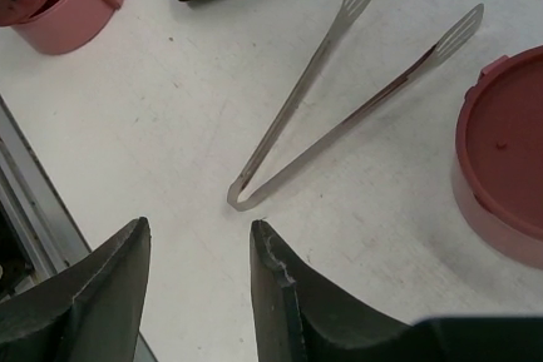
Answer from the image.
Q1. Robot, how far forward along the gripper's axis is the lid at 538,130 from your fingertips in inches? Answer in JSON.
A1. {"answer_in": 5.9}

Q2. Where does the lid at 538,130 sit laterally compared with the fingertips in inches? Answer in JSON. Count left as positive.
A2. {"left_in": -8.6}

